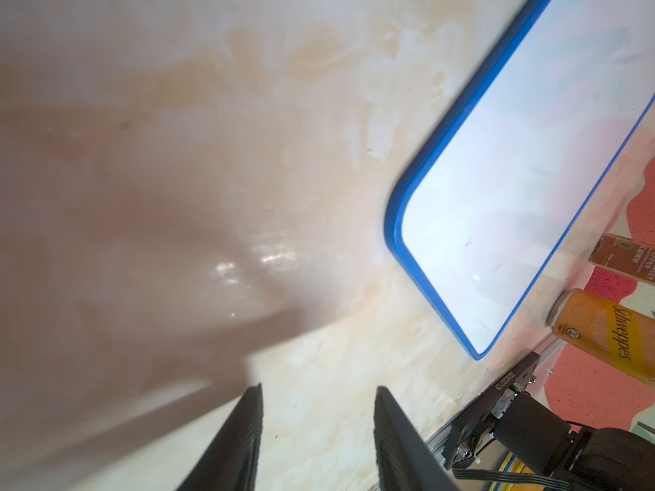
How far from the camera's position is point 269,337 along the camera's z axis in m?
0.094

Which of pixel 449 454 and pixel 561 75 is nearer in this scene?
pixel 561 75

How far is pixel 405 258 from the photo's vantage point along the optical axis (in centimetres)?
11.9

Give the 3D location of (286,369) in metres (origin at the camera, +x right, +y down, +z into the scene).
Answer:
(-0.016, 0.044, 0.105)

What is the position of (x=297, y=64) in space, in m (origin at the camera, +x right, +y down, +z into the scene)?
(-0.007, -0.041, 0.066)

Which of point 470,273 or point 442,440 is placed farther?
point 442,440

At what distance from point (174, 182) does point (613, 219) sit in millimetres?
540

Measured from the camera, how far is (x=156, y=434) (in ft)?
0.272

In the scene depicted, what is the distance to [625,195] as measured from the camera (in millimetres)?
378

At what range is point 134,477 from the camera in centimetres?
8.4

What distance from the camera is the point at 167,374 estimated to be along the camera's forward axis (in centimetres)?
7.8

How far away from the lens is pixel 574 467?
27.5 centimetres

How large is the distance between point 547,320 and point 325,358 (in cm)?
38.8

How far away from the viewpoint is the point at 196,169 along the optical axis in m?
0.062

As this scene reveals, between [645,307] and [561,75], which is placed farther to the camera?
[645,307]

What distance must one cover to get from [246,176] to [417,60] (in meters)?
0.063

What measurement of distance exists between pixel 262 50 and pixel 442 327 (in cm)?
16.7

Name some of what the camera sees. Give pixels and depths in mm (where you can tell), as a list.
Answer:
- board (529,170): 156 mm
- brown bottle (652,269)
